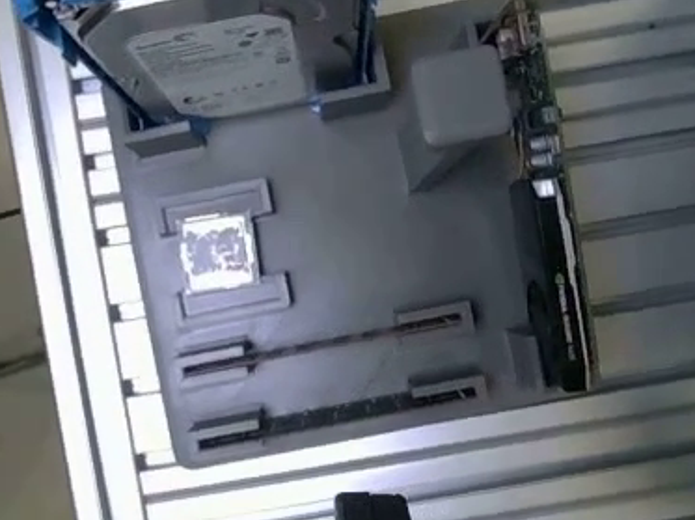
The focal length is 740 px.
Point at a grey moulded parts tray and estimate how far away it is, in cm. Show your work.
Pixel: (338, 291)
Endpoints: (315, 105), (375, 433)
Span in the image = √((375 - 315)² + (433 - 105)²) = 333 px
Real span ≈ 16.8 cm
Distance from the camera = focal length · real span / span in the image = 740 · 16.8 / 333 = 37.3 cm
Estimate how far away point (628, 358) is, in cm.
37.8
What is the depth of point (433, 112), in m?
0.235
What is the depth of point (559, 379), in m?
0.308
